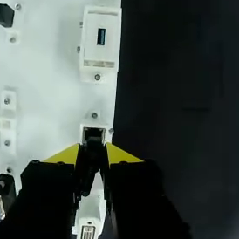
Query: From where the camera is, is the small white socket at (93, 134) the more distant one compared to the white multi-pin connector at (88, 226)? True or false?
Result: True
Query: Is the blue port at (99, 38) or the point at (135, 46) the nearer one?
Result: blue port at (99, 38)
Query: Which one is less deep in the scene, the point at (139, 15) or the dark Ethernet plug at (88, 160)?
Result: dark Ethernet plug at (88, 160)
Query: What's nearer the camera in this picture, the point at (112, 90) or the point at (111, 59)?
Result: point at (111, 59)
